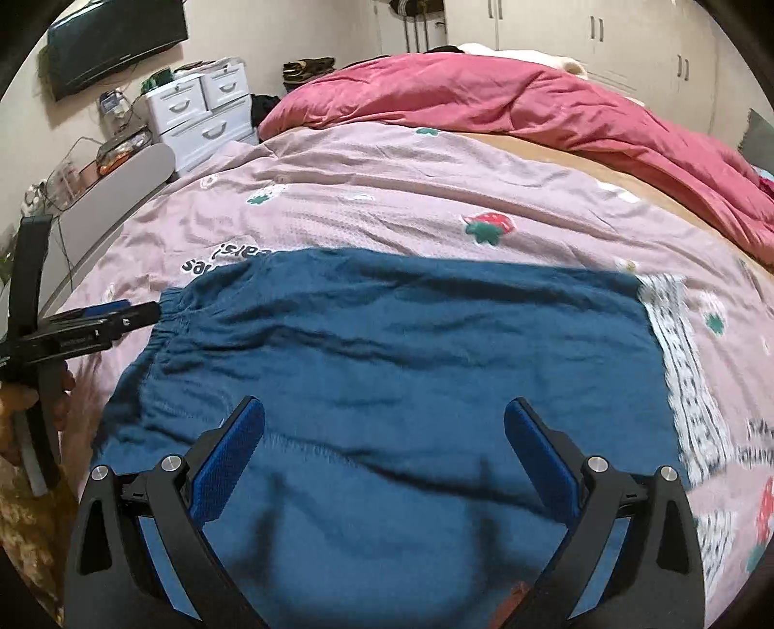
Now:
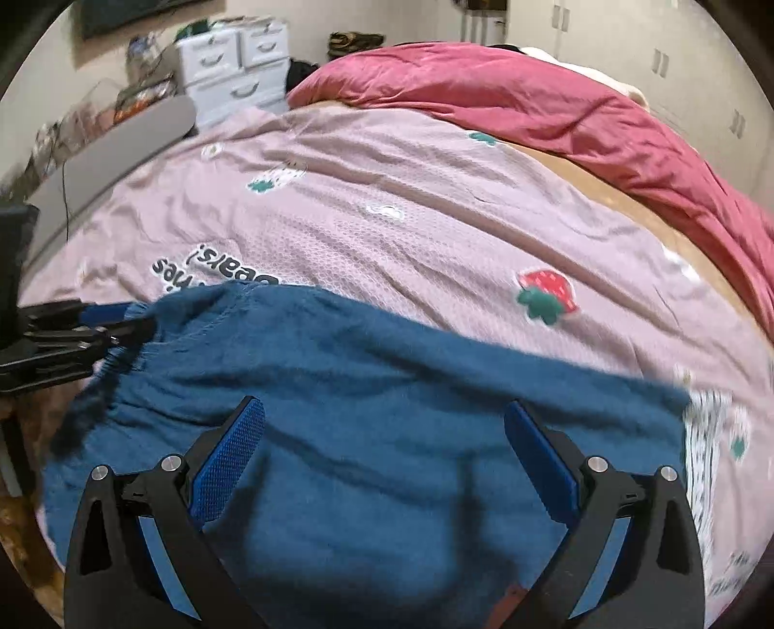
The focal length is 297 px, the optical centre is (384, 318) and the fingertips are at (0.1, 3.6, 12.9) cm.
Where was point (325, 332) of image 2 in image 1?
[329, 269]
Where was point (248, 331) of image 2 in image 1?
[274, 281]
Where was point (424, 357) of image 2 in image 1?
[399, 268]
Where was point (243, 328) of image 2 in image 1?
[269, 280]
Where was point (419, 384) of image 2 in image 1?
[399, 286]
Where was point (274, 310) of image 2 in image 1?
[291, 262]
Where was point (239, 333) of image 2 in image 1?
[268, 281]
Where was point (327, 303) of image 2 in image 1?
[328, 252]
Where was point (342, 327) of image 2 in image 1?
[340, 262]
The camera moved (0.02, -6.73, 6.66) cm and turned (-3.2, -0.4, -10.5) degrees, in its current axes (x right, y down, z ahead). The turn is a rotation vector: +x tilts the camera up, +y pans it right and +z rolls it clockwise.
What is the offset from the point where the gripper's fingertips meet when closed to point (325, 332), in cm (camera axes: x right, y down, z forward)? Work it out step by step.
Match in image 1: (329, 269)
Lens distortion: small
Corrected for the turn = (329, 269) rotated by (3.2, 0.4, 10.5) degrees = (342, 243)
Shift in y = 243 − 332 = -89 px
Pixels from centre = 243 − 318 = -75 px
Depth = (focal length × move down − pixels from centre × move ahead) / shift = (297 × (-6.73) − (-75) × 6.66) / (-89) = (-1998.81 − (-499.5)) / (-89) = -1499.31 / (-89) = 16.8 cm
Right of the camera = (x − centre x) × depth / focal length = (325 − 384) × 16.8 / 297 = -3.3 cm
Down from the camera = (y − centre y) × depth / focal length = (332 − 318) × 16.8 / 297 = 0.8 cm
From the fingertips = (right, down, depth) − fingertips = (-3.3, 0.8, 16.8) − (0.1, 3.6, 12.9) = (-3.4, -2.8, 3.9) cm
Would closing now pinch that exact spot? no
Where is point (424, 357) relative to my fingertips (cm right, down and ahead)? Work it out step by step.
Match in image 1: (399, 268)
Lens distortion: small
Corrected for the turn = (399, 268) rotated by (3.2, 0.4, 10.5) degrees = (412, 255)
Shift in y = 255 − 357 = -102 px
Pixels from centre = 255 − 318 = -63 px
Depth = (focal length × move down − pixels from centre × move ahead) / shift = (297 × (-6.73) − (-63) × 6.66) / (-102) = (-1998.81 − (-419.58)) / (-102) = -1579.23 / (-102) = 15.5 cm
Right of the camera = (x − centre x) × depth / focal length = (424 − 384) × 15.5 / 297 = 2.1 cm
Down from the camera = (y − centre y) × depth / focal length = (357 − 318) × 15.5 / 297 = 2.0 cm
From the fingertips = (right, down, depth) − fingertips = (2.1, 2.0, 15.5) − (0.1, 3.6, 12.9) = (2.0, -1.6, 2.6) cm
Would closing now pinch that exact spot? no
